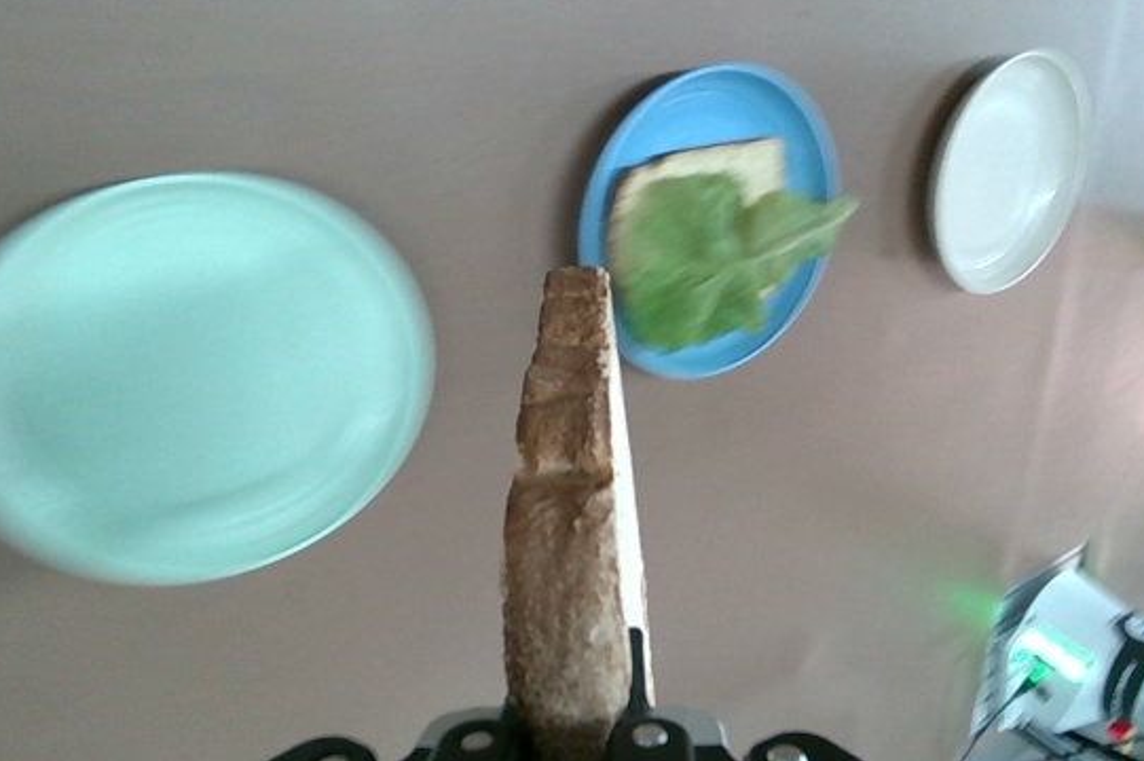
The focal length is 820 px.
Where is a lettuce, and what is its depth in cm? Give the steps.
Position in the image: (717, 250)
Edges: (732, 174), (732, 332)
Apparent size = 332 - 174 = 158 px
Physical size ~ 10.3 cm
Distance = focal length * physical size / apparent size = 820 * 10.3 / 158 = 53.5 cm
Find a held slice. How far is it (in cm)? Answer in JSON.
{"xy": [572, 548], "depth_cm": 12.9}
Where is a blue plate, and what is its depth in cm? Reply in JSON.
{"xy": [789, 113], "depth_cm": 53.2}
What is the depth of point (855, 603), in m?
0.80
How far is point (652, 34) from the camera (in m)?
0.48
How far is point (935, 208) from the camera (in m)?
0.65
